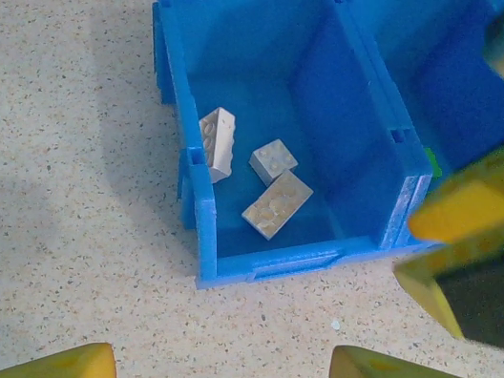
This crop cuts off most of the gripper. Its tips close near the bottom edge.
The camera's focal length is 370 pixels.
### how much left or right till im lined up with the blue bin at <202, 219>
1.2 cm to the left, more or less.

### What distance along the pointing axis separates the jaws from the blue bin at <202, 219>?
It's 13.8 cm.

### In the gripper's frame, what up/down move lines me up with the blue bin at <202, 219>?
It's 2.6 cm down in the gripper's frame.

